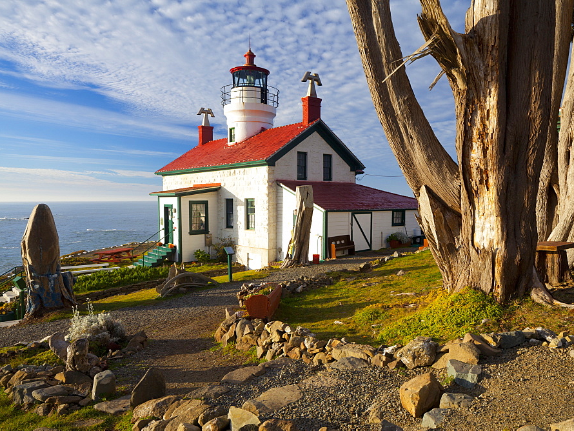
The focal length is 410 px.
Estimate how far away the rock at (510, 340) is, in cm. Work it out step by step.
Endpoints: (500, 341), (525, 337)
Real size ≈ 30.3 cm
Apparent size = √((525 - 500)² + (341 - 337)²) = 25 px
Distance = focal length × real size / apparent size = 410 × 30.3 / 25 = 496.9 cm
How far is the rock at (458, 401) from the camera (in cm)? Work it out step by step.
Endpoints: (439, 400), (473, 400)
Real size ≈ 31.7 cm
Apparent size = 473 - 439 = 34 px
Distance = focal length × real size / apparent size = 410 × 31.7 / 34 = 382.3 cm
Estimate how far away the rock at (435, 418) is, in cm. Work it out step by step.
Endpoints: (421, 426), (450, 409)
Real size ≈ 29.1 cm
Apparent size = √((450 - 421)² + (426 - 409)²) = 34 px
Distance = focal length × real size / apparent size = 410 × 29.1 / 34 = 350.9 cm
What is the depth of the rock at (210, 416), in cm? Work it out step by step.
Endpoints: (197, 422), (227, 409)
Real size ≈ 32.2 cm
Apparent size = √((227 - 197)² + (422 - 409)²) = 33 px
Distance = focal length × real size / apparent size = 410 × 32.2 / 33 = 400.1 cm
